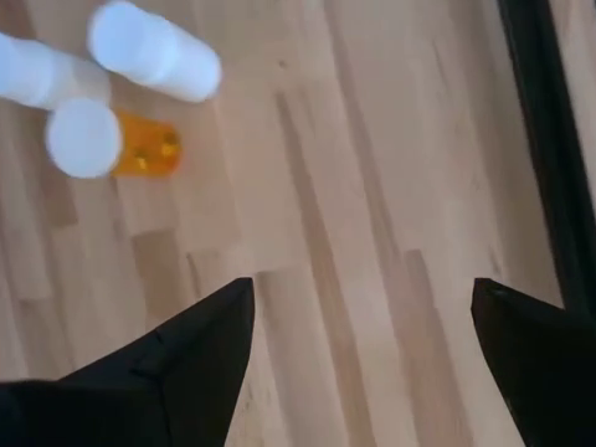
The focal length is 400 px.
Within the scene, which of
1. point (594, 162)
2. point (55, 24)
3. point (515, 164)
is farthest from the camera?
point (55, 24)

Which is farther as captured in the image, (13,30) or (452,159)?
(13,30)

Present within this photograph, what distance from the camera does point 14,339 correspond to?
354 millimetres

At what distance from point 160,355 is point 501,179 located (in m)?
0.211

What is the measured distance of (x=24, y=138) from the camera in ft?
1.103

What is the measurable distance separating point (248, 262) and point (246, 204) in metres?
0.039

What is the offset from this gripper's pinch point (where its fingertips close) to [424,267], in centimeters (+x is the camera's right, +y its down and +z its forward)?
(5.7, 0.8, 12.9)

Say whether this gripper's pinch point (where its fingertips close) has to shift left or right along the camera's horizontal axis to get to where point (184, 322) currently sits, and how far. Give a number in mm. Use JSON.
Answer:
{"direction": "left", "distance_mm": 41}

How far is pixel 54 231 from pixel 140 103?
0.417 ft

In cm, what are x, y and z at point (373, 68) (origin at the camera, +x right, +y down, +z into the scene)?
(4.6, -9.3, 24.0)

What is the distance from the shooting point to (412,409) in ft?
0.803

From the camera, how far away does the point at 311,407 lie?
0.268 meters

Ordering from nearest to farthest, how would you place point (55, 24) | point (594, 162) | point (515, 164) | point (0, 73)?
point (594, 162) → point (515, 164) → point (0, 73) → point (55, 24)

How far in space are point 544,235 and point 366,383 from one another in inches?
5.49

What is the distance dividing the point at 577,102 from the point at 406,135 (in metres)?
0.089

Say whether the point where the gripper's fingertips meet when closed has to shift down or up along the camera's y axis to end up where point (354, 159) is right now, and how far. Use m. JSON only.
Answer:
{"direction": "up", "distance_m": 0.058}

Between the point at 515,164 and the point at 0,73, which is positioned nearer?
the point at 515,164

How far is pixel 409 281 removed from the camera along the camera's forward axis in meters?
0.241

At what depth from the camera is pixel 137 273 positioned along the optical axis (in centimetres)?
30.8

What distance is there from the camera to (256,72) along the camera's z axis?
0.266 metres

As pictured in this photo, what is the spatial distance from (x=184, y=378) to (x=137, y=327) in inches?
10.61

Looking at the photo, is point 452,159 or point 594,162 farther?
point 452,159

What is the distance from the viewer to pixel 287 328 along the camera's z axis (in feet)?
0.886

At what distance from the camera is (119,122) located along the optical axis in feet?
0.767

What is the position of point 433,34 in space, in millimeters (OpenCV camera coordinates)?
(79, -110, 227)

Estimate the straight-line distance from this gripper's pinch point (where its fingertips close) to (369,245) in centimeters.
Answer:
14.2

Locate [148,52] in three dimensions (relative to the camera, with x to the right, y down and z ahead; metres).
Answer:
(-0.077, -0.088, 0.214)
